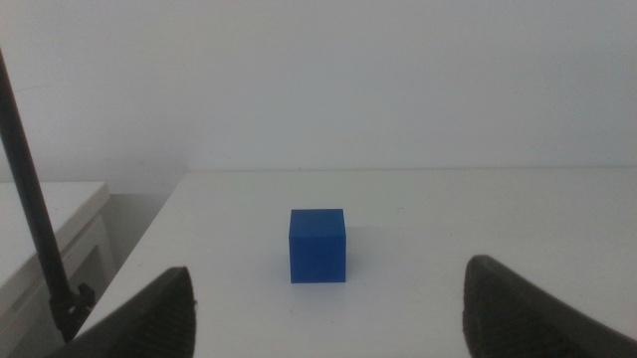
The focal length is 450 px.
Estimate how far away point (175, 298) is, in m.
0.104
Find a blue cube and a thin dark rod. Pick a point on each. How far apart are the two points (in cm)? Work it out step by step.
Blue cube: at (318, 245), depth ≈ 40.2 cm
Thin dark rod: at (36, 199), depth ≈ 42.8 cm
Offset in the image plane ≈ 26.9 cm
Depth offset = 42.8 - 40.2 = 2.6 cm
Distance = √(offset in the image plane² + depth offset²) = √(26.9² + 2.6²) = 27.0 cm
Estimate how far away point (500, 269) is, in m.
0.105
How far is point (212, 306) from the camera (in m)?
0.398
